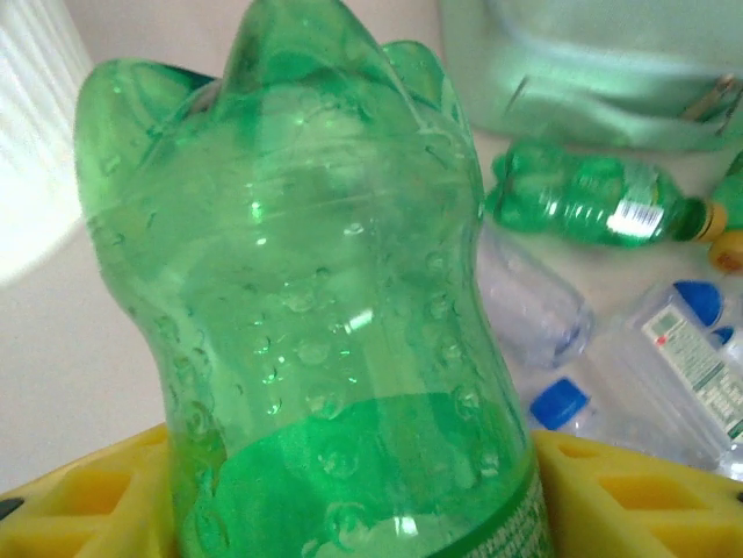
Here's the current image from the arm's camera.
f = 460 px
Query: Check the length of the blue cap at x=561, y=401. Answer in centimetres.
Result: 3.0 cm
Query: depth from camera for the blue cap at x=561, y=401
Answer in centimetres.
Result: 25.4 cm
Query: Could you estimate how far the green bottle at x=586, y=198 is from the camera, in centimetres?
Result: 27.7 cm
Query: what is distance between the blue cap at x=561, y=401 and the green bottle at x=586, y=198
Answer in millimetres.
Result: 122 mm
